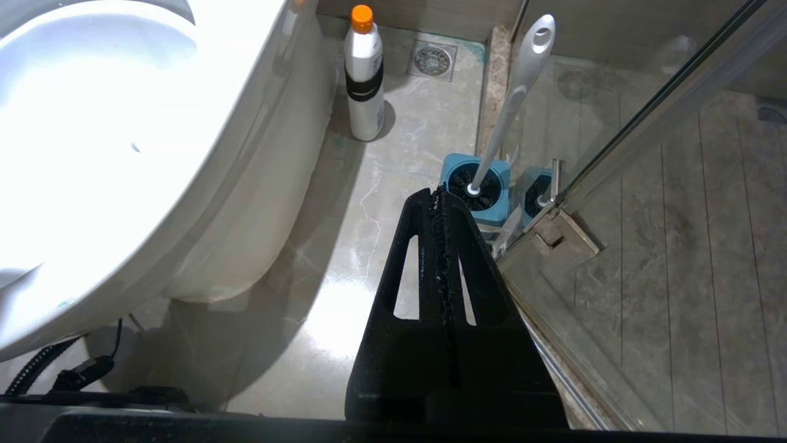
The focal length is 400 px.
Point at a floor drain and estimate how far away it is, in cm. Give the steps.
Position in the image: (433, 56)
Edges: (411, 56), (453, 64)
Size in the image = sqrt((453 - 411)^2 + (64 - 56)^2) = 43 px
Physical size ≈ 9.7 cm
Depth = focal length * physical size / size in the image = 400 * 9.7 / 43 = 90.2 cm
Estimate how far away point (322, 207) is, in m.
0.74
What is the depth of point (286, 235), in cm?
71.2
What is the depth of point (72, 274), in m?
0.29
